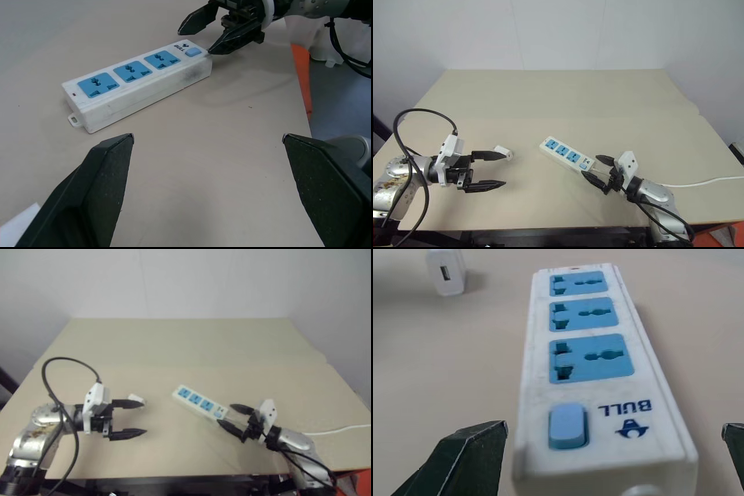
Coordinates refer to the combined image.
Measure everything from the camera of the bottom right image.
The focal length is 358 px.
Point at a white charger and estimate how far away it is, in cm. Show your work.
Position in the image: (446, 262)
Edge pixels: (428, 269), (462, 261)
Span in the image = √((462 - 428)² + (269 - 261)²) = 35 px
Physical span ≈ 2.8 cm
Depth = focal length · physical span / span in the image = 358 · 2.8 / 35 = 28.6 cm
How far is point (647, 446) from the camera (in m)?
0.108
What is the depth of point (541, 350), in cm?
15.6
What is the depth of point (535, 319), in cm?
18.1
